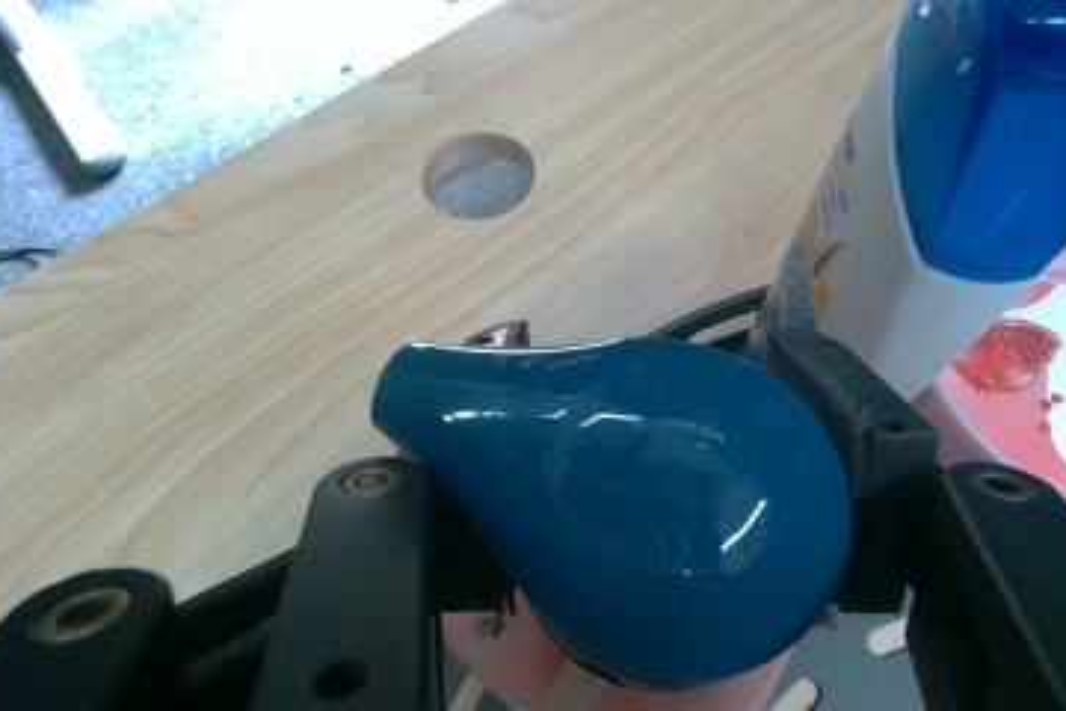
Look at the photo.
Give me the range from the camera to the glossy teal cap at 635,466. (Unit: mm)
Roughly 72 millimetres.
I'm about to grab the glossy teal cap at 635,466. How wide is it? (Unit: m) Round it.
Somewhere near 0.04 metres.
